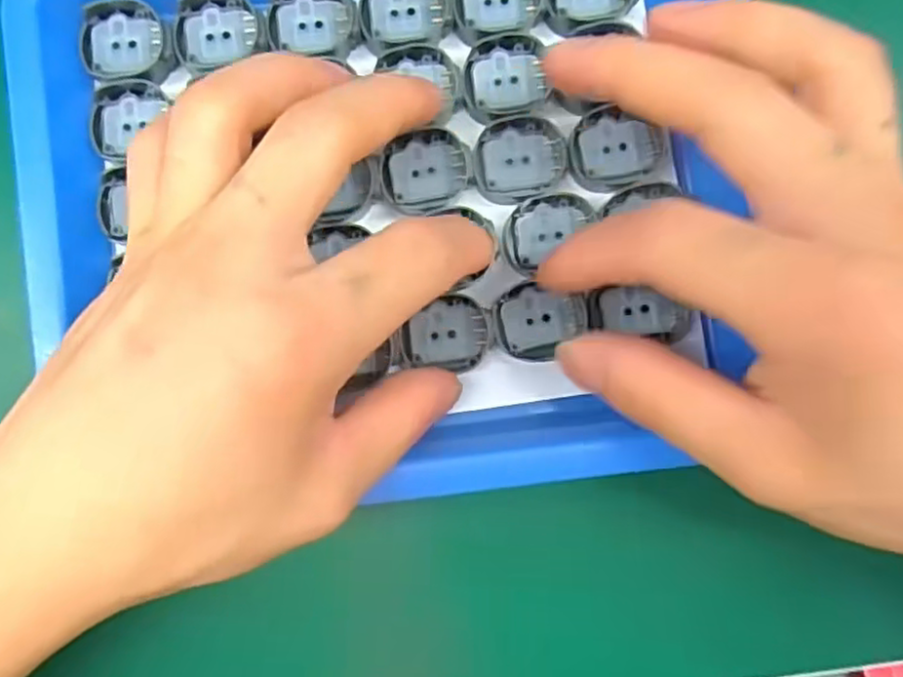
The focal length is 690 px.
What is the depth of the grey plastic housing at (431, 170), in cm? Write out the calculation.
Opposite edges: (382, 170), (468, 170)
Actual span ≈ 2.7 cm
Apparent span = 468 - 382 = 86 px
Depth = focal length × actual span / apparent span = 690 × 2.7 / 86 = 21.7 cm
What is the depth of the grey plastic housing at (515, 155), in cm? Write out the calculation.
Opposite edges: (475, 159), (566, 159)
Actual span ≈ 2.8 cm
Apparent span = 566 - 475 = 91 px
Depth = focal length × actual span / apparent span = 690 × 2.8 / 91 = 21.2 cm
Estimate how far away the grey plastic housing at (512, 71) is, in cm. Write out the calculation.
Opposite edges: (465, 91), (550, 91)
Actual span ≈ 2.7 cm
Apparent span = 550 - 465 = 85 px
Depth = focal length × actual span / apparent span = 690 × 2.7 / 85 = 21.9 cm
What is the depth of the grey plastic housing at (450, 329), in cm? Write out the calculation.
Opposite edges: (401, 334), (489, 334)
Actual span ≈ 2.7 cm
Apparent span = 489 - 401 = 88 px
Depth = focal length × actual span / apparent span = 690 × 2.7 / 88 = 21.2 cm
